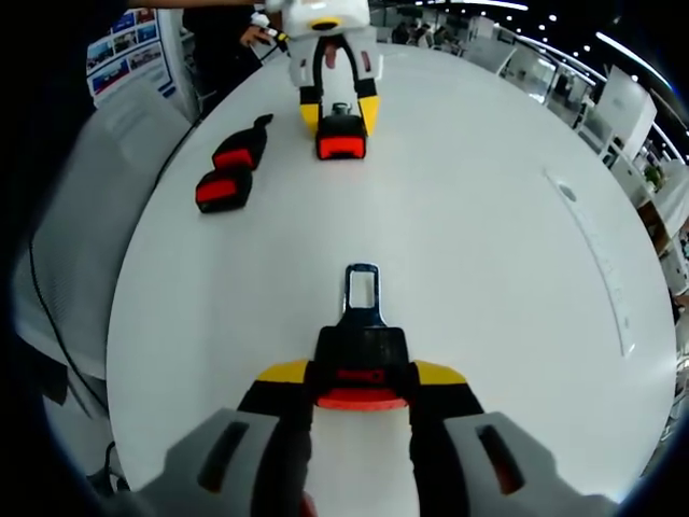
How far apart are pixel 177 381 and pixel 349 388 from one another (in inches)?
5.17

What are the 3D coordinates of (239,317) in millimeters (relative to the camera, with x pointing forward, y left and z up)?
(142, 78, -37)

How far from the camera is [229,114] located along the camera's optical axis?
315mm

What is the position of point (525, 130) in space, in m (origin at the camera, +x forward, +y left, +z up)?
(0.311, -0.366, 0.281)

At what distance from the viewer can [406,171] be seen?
212mm

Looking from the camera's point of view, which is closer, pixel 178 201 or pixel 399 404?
pixel 399 404

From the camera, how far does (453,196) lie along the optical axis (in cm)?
19.6

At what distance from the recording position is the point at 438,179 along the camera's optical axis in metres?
0.208

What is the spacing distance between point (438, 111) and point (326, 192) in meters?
0.274

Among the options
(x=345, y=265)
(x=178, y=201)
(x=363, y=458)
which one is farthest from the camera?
(x=178, y=201)

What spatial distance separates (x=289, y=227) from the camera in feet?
0.583

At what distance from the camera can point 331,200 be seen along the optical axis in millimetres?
192

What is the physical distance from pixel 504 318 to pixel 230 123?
449 millimetres

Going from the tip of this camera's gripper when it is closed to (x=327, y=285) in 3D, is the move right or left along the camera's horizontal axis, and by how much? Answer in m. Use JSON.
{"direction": "left", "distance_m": 0.020}

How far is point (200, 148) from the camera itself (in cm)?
25.9

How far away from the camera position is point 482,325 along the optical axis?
138 millimetres

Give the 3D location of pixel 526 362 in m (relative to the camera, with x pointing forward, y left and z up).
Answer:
(0.121, -0.130, -0.073)

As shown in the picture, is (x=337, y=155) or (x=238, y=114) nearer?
(x=337, y=155)

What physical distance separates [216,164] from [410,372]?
246 millimetres

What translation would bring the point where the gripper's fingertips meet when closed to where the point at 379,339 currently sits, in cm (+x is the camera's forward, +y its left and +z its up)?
(-0.7, -1.1, 2.1)

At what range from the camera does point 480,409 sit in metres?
0.062

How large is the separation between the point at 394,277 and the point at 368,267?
1.9 cm

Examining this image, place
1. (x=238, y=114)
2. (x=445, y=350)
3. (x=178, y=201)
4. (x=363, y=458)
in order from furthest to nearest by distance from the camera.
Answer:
(x=238, y=114) > (x=178, y=201) > (x=445, y=350) > (x=363, y=458)

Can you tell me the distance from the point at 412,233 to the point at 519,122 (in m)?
0.472

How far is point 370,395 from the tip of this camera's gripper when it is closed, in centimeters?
2.5

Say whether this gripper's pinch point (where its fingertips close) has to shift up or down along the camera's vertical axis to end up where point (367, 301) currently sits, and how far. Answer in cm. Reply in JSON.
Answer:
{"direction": "up", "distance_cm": 3.8}
